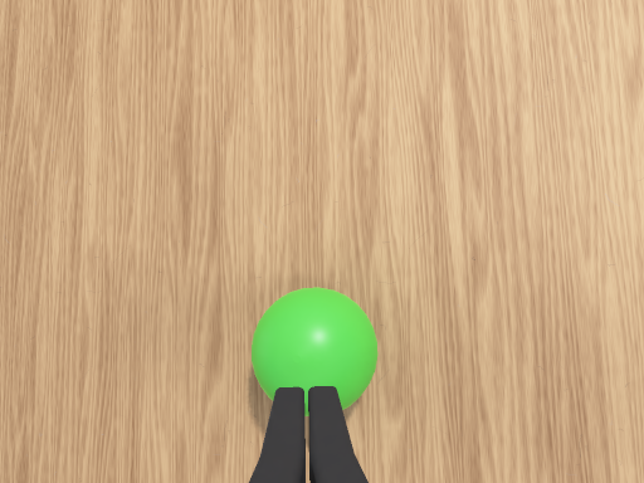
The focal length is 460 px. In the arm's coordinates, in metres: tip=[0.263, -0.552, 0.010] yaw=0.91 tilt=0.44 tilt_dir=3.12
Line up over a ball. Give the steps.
Ball: pixel (315, 345)
Going straight down, the gripper lands at: (358, 369)
Offset right in the image ≈ -0.018 m
Offset up in the image ≈ 0.012 m
Image right, in the arm's axes = (cos(yaw), sin(yaw)) = (cos(0.91), sin(0.91)) = (0.614, 0.790)
Image up, in the arm's axes = (-sin(yaw), cos(yaw)) = (-0.790, 0.614)
Move = offset right * image right + offset up * image up = -0.018 * (0.614, 0.790) + 0.012 * (-0.790, 0.614) = (-0.021, -0.007) m
New position = tip + move = (0.263, -0.552) + (-0.021, -0.007) = (0.242, -0.559) m
Length of the move = sqrt((-0.021)^2 + (-0.007)^2) = 0.022 m
Lined up already (within 0.02 m)? 0.022 >= 0.02, so no
